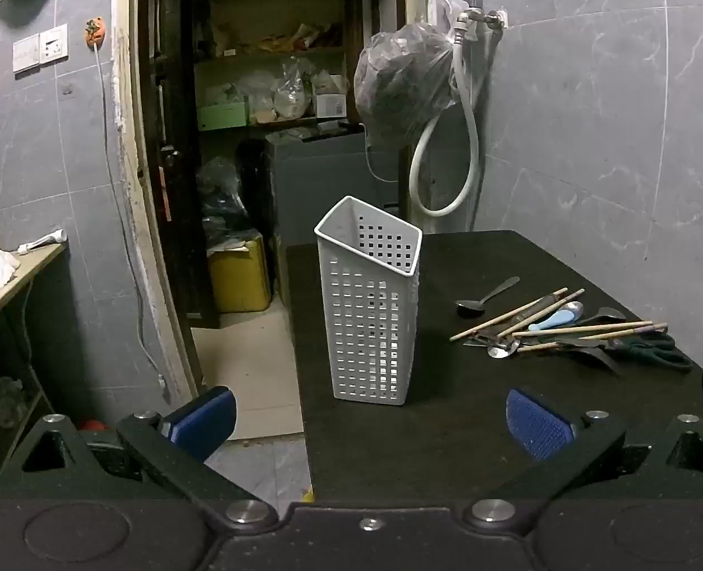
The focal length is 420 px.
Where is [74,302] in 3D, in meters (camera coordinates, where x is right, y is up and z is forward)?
(-0.795, -0.045, 1.018)

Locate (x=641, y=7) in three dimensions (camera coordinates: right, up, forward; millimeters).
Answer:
(408, 403, 393)

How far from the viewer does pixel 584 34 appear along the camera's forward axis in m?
0.534

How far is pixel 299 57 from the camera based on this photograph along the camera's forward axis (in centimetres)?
198.4

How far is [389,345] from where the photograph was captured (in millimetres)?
376

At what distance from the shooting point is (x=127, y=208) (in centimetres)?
96.8

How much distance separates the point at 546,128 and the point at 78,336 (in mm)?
1322

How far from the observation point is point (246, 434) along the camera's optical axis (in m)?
1.351

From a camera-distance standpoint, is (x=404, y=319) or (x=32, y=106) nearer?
(x=404, y=319)

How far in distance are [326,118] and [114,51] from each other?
1.397 meters

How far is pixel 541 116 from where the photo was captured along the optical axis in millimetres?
717

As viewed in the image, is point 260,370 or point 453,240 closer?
point 453,240

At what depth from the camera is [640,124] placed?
0.470m

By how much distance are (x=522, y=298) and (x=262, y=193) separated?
152.2cm

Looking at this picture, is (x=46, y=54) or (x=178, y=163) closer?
(x=46, y=54)

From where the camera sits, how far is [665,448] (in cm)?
6.6

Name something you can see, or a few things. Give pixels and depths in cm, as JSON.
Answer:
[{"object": "dark bag", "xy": [403, 82], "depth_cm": 80.3}, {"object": "white perforated utensil holder", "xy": [370, 312], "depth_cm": 36.4}, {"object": "black table", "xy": [479, 436], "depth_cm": 36.5}, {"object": "hose", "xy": [475, 147], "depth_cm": 94.1}]

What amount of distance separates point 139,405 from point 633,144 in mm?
1428
